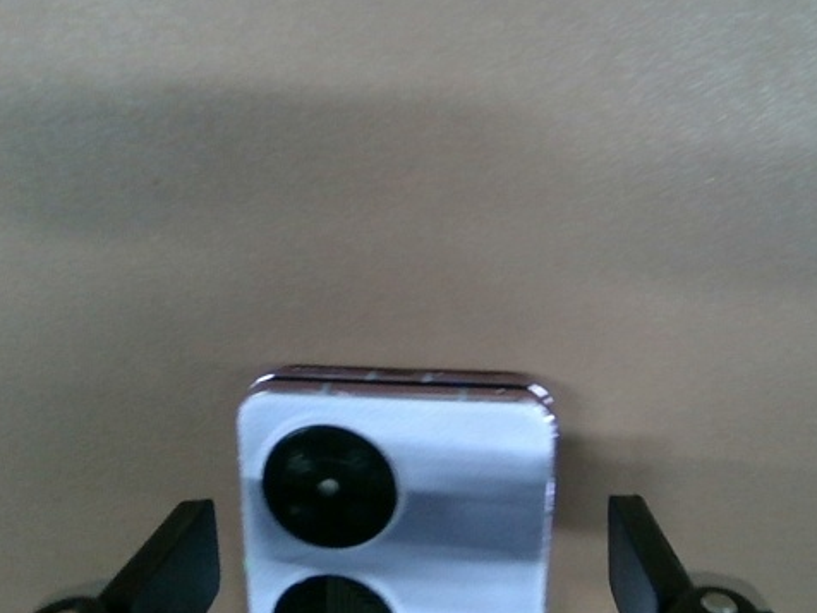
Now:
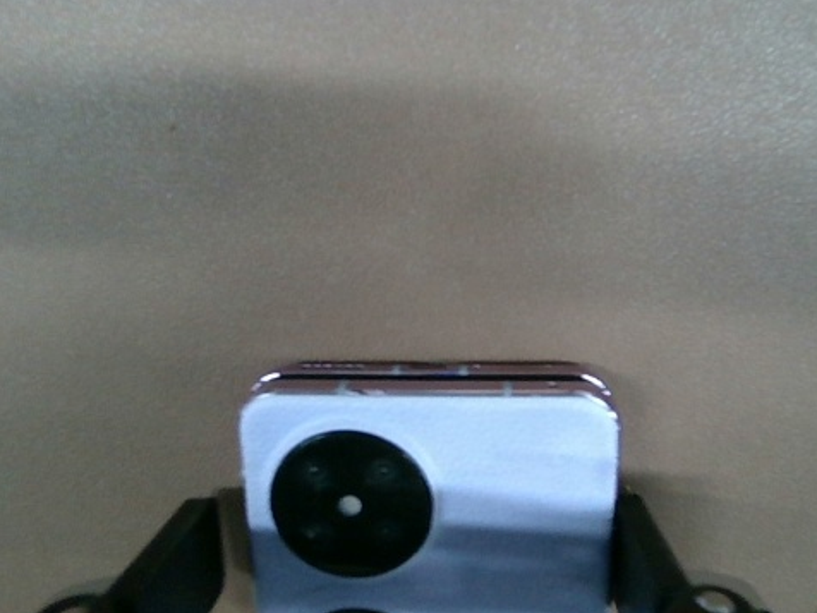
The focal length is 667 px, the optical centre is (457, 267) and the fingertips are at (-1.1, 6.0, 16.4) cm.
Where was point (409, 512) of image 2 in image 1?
[378, 495]
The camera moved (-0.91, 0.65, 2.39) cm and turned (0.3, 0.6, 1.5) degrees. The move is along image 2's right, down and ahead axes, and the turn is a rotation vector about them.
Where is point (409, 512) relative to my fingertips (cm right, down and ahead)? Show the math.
In image 1: (378, 495)
Lens distortion: small
Corrected for the turn = (378, 495) rotated by (-0.3, -0.6, -1.5) degrees = (377, 501)
Disparity in x = 377 - 409 = -32 px
Pixels from centre = 377 - 457 = -80 px
Depth = (focal length * move right - pixels from centre * move ahead) / disparity = (667 * (-0.91) - (-80) * 2.39) / (-32) = (-606.97 - (-191.2)) / (-32) = -415.77 / (-32) = 13.0 cm
Right of the camera = (x - centre x) * depth / focal length = (409 - 457) * 13.0 / 667 = -0.9 cm
Down from the camera = (y - centre y) * depth / focal length = (512 - 267) * 13.0 / 667 = 4.8 cm
Offset = (right, down, depth) - fingertips = (-0.9, 4.8, 13.0) - (-1.1, 6.0, 16.4) = (0.2, -1.2, -3.4) cm
Between the fingers? maybe
